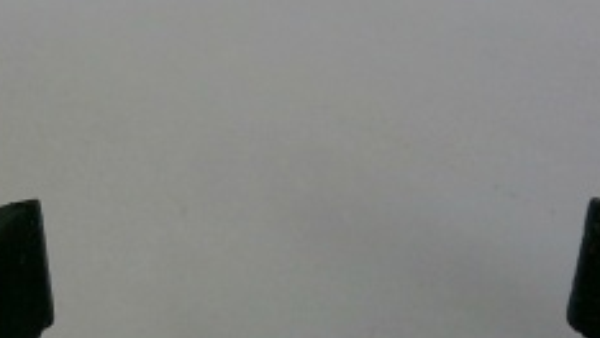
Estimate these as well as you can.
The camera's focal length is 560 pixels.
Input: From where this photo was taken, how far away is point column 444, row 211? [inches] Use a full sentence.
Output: From the lens, point column 444, row 211 is about 8 in away.
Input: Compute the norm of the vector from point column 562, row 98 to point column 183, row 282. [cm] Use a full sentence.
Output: Measured in 3D, the distance from point column 562, row 98 to point column 183, row 282 is 18 cm.
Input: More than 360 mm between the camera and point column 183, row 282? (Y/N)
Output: N.
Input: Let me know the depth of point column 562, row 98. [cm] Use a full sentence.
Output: Point column 562, row 98 appears at a camera distance of 25 cm.
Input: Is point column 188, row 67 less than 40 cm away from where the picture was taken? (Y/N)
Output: Y.
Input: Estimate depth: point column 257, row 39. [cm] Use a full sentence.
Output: The distance from the camera to point column 257, row 39 is 28 cm.
